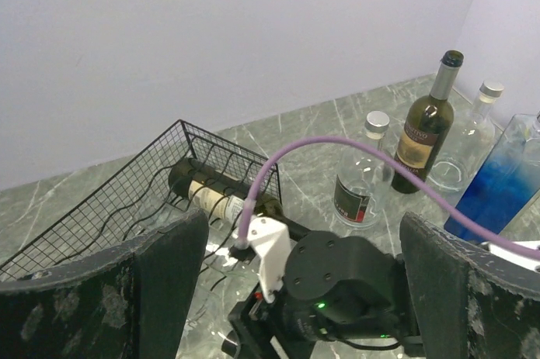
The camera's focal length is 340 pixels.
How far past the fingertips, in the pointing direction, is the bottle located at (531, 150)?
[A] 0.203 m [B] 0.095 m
[A]
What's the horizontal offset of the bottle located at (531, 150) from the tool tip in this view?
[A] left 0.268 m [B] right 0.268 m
[B]
